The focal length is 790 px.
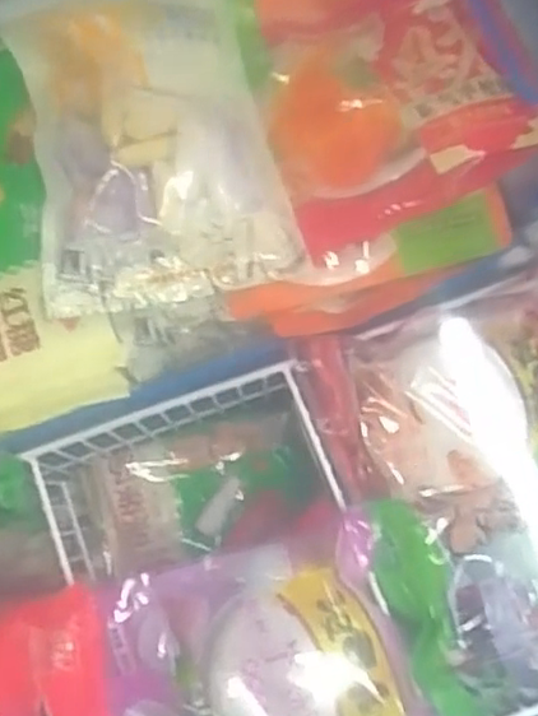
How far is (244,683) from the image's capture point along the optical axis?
519 mm

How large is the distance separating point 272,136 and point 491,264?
0.190 metres

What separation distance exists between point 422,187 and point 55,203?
24.5cm

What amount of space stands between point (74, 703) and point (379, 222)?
0.377m

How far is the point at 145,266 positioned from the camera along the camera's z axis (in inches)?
20.51

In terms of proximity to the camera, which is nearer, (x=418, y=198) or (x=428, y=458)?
(x=418, y=198)

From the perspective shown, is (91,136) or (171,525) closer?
(91,136)

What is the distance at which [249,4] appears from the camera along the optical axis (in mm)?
593

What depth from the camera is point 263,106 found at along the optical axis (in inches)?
21.80

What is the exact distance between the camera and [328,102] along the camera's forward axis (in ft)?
1.785

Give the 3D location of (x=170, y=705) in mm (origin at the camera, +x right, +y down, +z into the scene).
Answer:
(-66, 229, 541)

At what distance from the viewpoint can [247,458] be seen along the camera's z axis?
2.221 ft

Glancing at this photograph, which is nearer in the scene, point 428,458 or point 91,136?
point 91,136

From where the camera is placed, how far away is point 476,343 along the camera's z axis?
57.9cm

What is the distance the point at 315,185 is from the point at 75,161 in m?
0.164

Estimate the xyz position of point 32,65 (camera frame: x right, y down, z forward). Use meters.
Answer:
(-0.165, -0.204, 0.536)

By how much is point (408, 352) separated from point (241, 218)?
6.26 inches

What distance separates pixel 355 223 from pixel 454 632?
29.0 centimetres

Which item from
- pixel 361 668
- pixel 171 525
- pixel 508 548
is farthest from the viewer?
pixel 171 525

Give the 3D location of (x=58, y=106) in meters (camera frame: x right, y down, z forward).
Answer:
(-0.145, -0.173, 0.530)

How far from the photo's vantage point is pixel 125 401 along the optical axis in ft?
1.886

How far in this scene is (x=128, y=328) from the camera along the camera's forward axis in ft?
1.825

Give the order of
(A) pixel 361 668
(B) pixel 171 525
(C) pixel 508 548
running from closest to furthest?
1. (A) pixel 361 668
2. (C) pixel 508 548
3. (B) pixel 171 525
